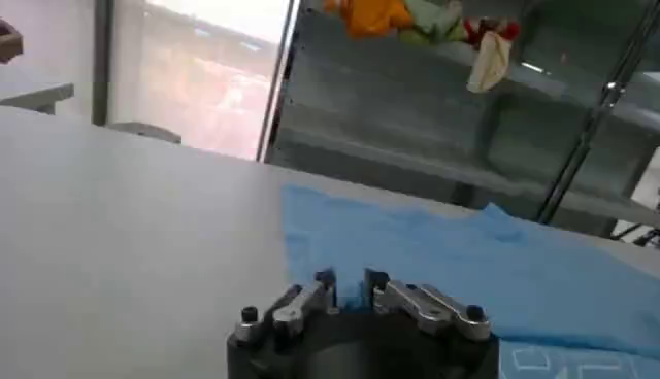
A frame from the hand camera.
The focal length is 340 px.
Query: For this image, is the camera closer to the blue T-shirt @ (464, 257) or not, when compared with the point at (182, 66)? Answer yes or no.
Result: yes
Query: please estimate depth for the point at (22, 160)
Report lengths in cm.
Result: Roughly 30.8 centimeters from the viewpoint.
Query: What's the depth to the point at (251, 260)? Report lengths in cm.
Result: Close to 27.2 centimeters.
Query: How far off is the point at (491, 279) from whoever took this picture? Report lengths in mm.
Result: It's 360 millimeters away.
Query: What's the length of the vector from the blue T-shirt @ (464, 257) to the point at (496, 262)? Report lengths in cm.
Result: It comes to 4.9 centimeters.
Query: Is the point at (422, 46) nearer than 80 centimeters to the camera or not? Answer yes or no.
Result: no
